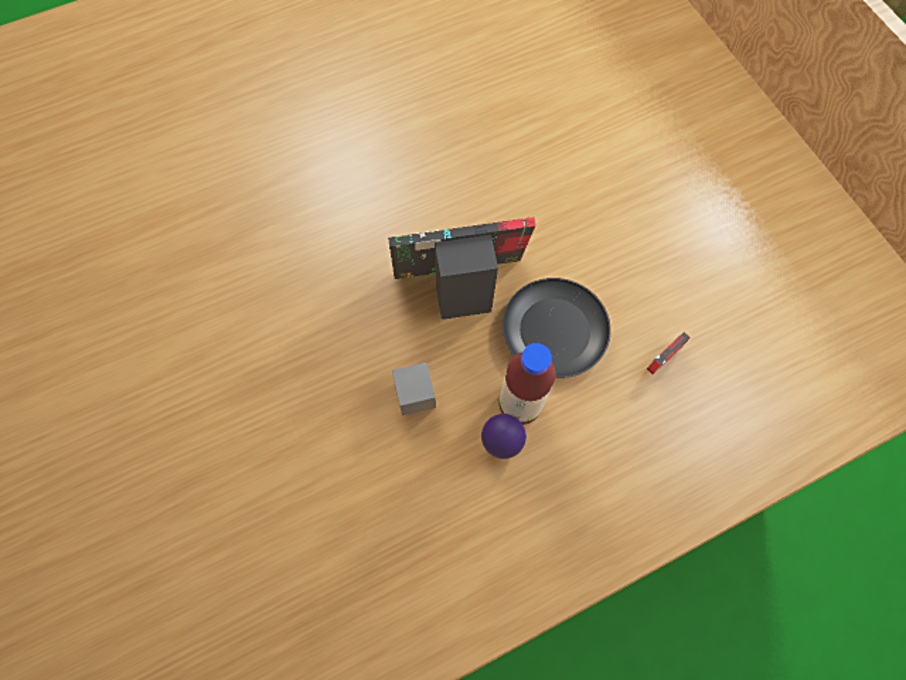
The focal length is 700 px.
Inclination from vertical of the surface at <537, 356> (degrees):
90°
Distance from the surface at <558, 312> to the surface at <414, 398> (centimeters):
23 cm
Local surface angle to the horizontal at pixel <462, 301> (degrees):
90°
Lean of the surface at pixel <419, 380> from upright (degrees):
90°
